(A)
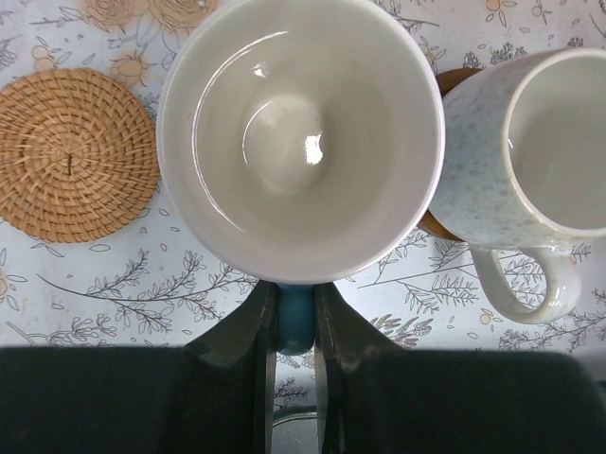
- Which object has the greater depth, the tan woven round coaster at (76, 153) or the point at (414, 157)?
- the tan woven round coaster at (76, 153)
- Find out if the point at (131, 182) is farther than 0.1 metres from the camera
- yes
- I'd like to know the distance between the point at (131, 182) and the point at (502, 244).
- 0.200 metres
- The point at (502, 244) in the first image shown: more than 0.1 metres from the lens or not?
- yes
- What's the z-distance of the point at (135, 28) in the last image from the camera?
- 0.211 metres
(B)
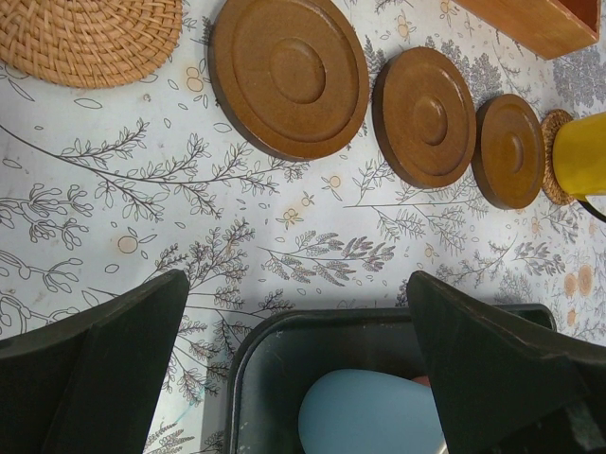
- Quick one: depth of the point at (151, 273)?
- 0.189 metres
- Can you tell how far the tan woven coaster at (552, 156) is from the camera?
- 0.392 metres
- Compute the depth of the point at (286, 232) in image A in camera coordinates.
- 0.123 metres
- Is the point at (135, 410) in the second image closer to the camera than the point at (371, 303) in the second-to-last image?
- yes
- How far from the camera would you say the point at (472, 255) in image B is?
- 0.330 metres
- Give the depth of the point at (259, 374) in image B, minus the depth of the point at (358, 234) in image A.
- 0.100 metres
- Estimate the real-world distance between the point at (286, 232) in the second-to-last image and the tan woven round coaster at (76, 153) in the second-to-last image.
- 0.155 metres
